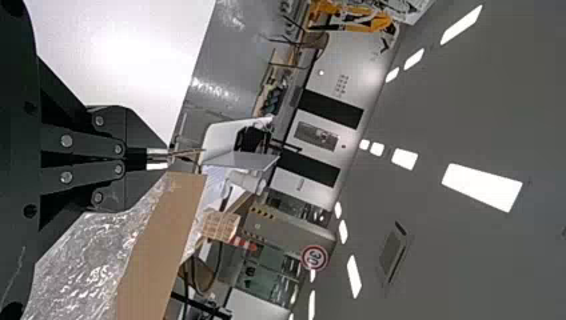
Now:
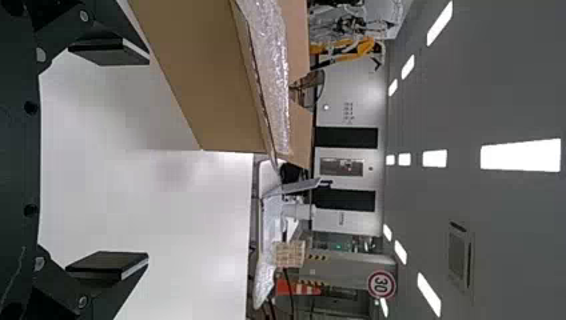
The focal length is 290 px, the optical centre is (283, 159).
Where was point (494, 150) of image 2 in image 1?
[460, 171]
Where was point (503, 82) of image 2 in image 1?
[495, 108]
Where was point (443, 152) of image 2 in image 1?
[414, 155]
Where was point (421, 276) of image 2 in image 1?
[352, 259]
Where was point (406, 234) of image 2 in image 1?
[353, 218]
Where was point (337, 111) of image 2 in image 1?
[330, 80]
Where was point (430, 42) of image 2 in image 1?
[443, 42]
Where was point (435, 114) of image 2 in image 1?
[421, 116]
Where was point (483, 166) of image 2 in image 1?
[444, 182]
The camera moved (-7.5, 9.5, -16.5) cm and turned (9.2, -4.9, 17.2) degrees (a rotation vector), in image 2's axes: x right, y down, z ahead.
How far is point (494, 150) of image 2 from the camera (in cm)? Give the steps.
In image 1: (460, 171)
Lens distortion: small
With the camera's turn undone = (460, 171) rotated by (-9.2, 4.9, -17.2) degrees = (499, 159)
Disparity in y = 159 − 150 = 9 px, too small to triangulate
Depth by eye ≈ 315.2 cm
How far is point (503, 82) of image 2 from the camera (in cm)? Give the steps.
In image 1: (495, 108)
Lens distortion: small
With the camera's turn undone = (495, 108) rotated by (-9.2, 4.9, -17.2) degrees = (508, 87)
Disparity in x = 508 − 503 = 5 px, too small to triangulate
Depth by eye ≈ 312.9 cm
